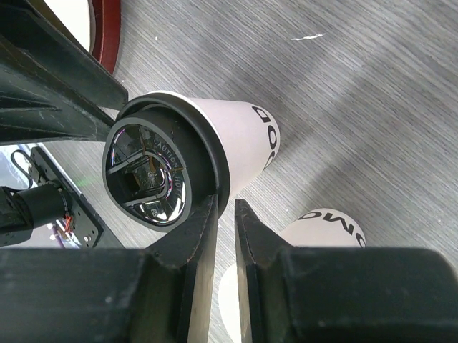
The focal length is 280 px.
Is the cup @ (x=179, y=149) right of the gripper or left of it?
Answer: left
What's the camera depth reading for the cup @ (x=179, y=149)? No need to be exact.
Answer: 14 cm
